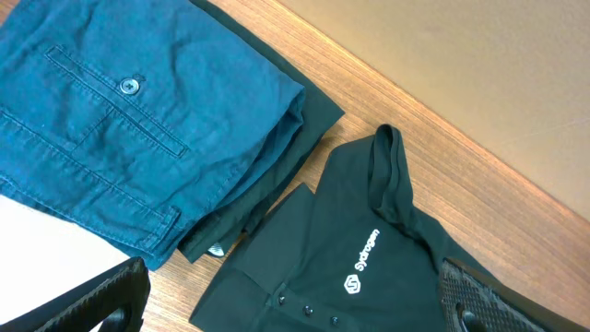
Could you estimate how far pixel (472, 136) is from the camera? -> 51.8 cm
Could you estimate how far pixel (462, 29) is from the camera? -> 36.9 cm
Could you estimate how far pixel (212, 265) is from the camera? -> 34.9 cm
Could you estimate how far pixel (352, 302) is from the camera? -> 38.4 cm
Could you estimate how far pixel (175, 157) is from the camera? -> 27.4 cm
